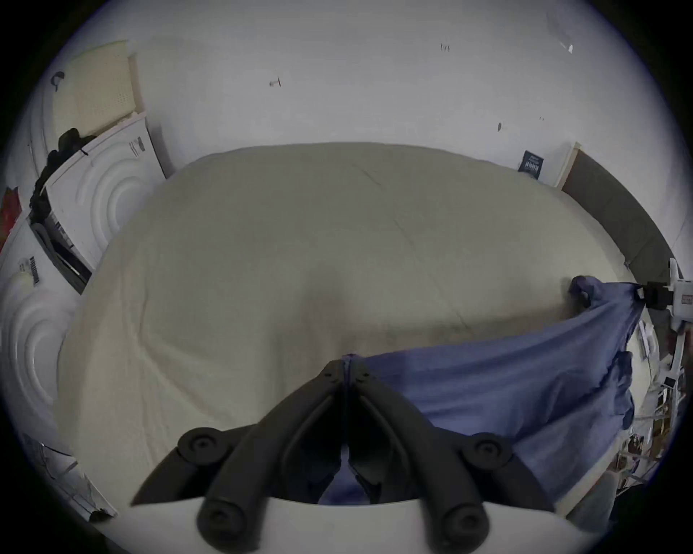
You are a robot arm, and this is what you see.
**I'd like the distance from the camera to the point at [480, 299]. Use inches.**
Depth: 9.4in.

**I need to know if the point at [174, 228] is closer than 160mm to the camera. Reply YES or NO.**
NO

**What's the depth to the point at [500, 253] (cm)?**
The point at [500, 253] sits about 29.7cm away.

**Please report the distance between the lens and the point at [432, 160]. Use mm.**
I'd say 581mm.

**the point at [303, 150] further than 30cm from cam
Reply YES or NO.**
YES

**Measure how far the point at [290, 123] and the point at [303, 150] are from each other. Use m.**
My estimate is 0.194m.

